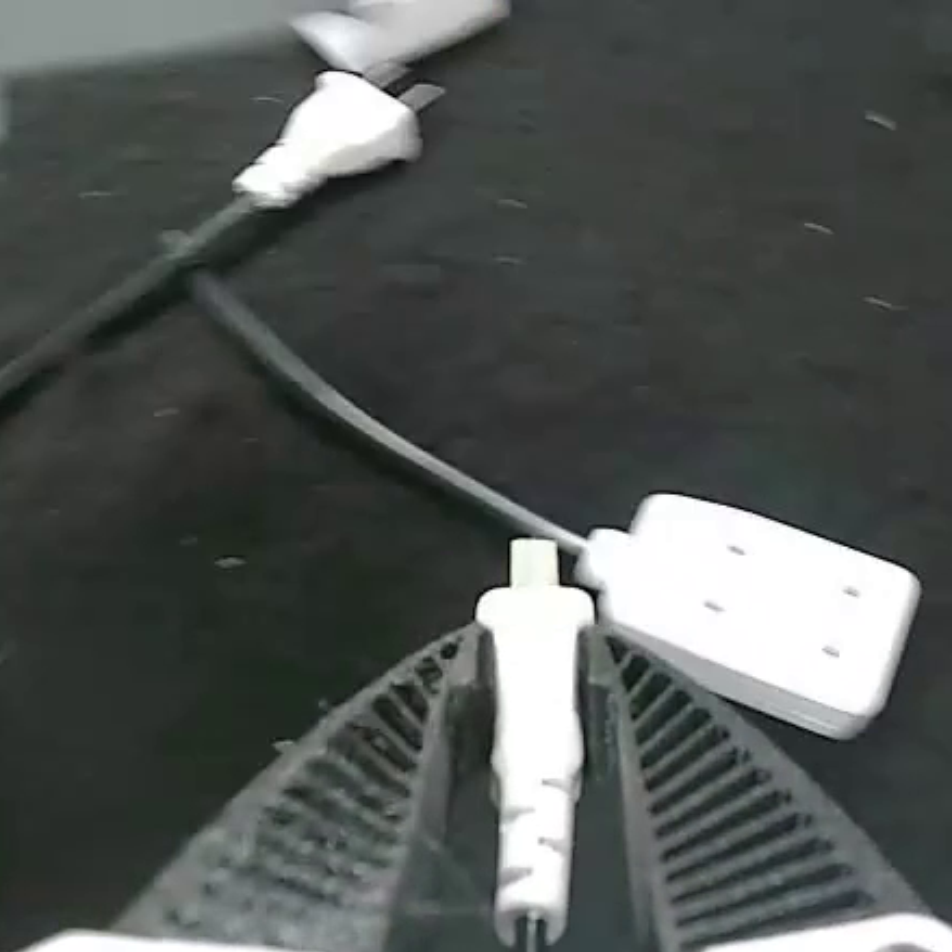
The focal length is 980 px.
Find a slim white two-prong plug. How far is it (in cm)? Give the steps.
Pixel: (337, 135)
Endpoints: (256, 158), (439, 90)
Apparent size = sqrt((439 - 256)^2 + (158 - 90)^2) = 195 px
True size ≈ 4.8 cm
Distance from the camera = focal length * true size / apparent size = 980 * 4.8 / 195 = 24.1 cm
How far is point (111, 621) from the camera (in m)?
0.18
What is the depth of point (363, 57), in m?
0.25
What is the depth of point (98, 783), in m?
0.17
